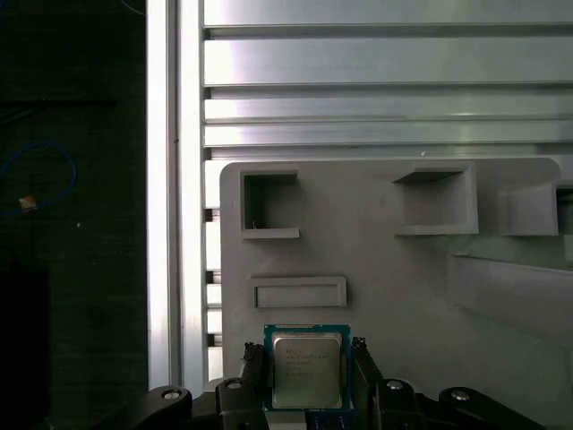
Prompt: depth check: the point at (100, 348) vs the point at (280, 73), which is farther
[a] the point at (100, 348)
[b] the point at (280, 73)
Response: a

Prompt: distance the cpu at pixel (306, 374) and the grey fixture plate at pixel (376, 261)
[a] 21 cm
[b] 2 cm
[c] 5 cm
[d] 10 cm
Response: d

Prompt: How do the cpu at pixel (306, 374) and the grey fixture plate at pixel (376, 261) compare, which is closer to the camera?
[a] the cpu
[b] the grey fixture plate
Response: a

Prompt: What depth would a depth sensor at the camera report for the point at (551, 175)?
[a] 23 cm
[b] 47 cm
Response: a

Prompt: What's the distance to the point at (137, 38) from the camera position?
[a] 110 cm
[b] 227 cm
Response: a

Prompt: Pick the farther one: the point at (58, 310) or the point at (525, 225).
[a] the point at (525, 225)
[b] the point at (58, 310)
Response: b

